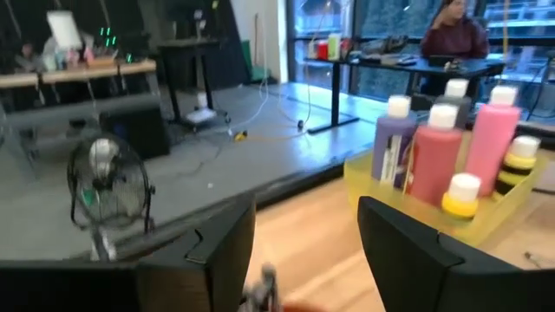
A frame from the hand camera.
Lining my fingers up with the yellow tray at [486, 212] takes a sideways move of 0.222m to the right.
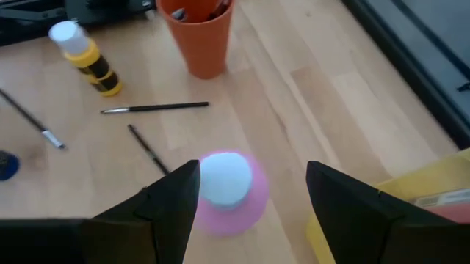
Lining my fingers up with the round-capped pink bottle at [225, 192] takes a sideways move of 0.014m to the left.
